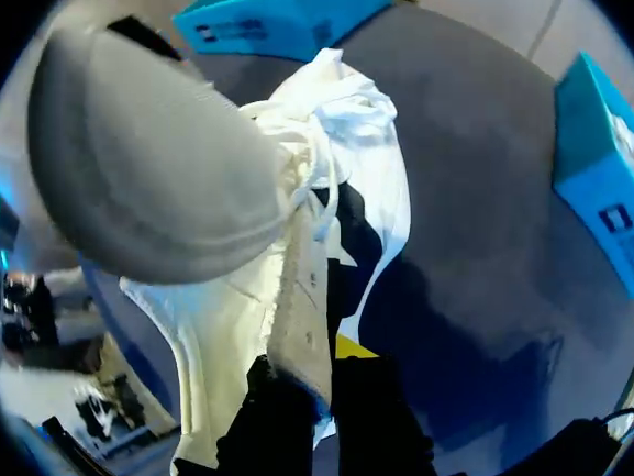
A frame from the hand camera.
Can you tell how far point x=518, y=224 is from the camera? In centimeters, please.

19.9 cm

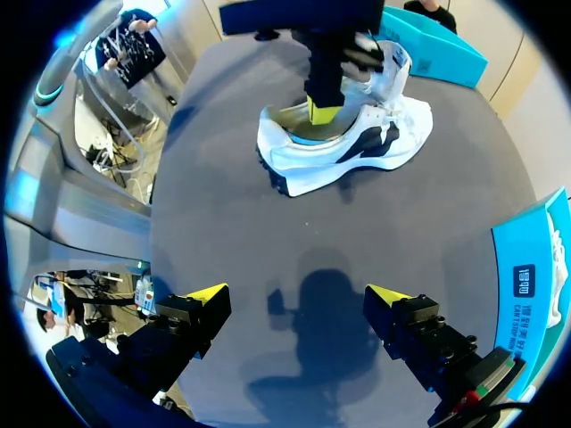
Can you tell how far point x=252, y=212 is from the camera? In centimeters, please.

26.9 cm

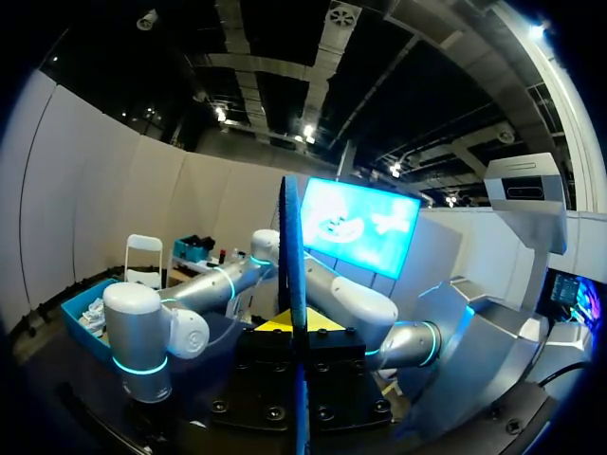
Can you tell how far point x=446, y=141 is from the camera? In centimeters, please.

391.6 cm

